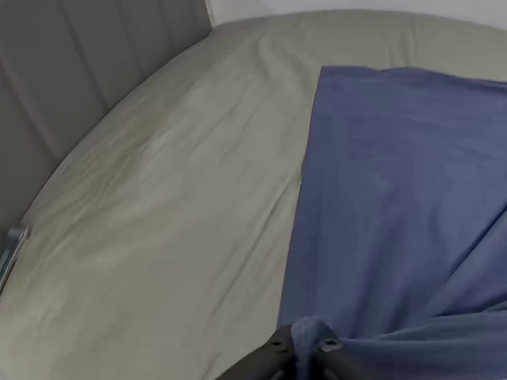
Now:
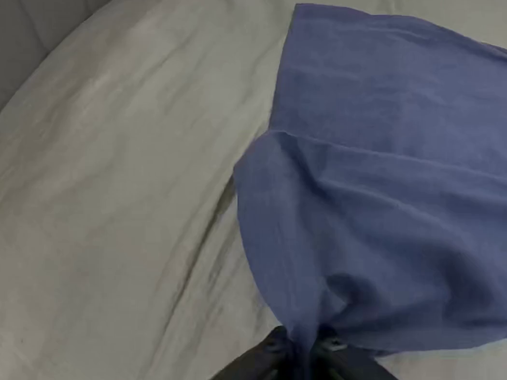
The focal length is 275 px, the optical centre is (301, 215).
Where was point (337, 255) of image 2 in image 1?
[351, 257]
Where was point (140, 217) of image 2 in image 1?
[203, 235]
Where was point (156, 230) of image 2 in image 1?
[216, 244]
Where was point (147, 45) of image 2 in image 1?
[201, 110]
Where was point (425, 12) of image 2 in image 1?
[429, 68]
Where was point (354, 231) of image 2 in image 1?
[365, 241]
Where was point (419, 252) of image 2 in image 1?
[417, 254]
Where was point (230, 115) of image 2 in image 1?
[271, 164]
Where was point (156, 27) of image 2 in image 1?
[206, 95]
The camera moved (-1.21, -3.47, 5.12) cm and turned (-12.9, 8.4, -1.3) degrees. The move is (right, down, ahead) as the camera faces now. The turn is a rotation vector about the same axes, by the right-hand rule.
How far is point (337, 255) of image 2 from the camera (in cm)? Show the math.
In image 1: (351, 257)
Lens distortion: small
With the camera's turn undone = (351, 257) rotated by (12.9, -8.4, 1.3) degrees = (309, 195)
Disparity in y = 195 - 255 = -60 px
Pixels from centre = 195 - 215 = -20 px
Depth = (focal length · move down - pixels from centre · move ahead) / disparity = (275 · (-3.47) - (-20) · 5.12) / (-60) = (-954.25 - (-102.4)) / (-60) = -851.85 / (-60) = 14.2 cm
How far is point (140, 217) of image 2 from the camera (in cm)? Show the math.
In image 1: (203, 235)
Lens distortion: too large to triangulate
Estimated depth ≈ 15.3 cm
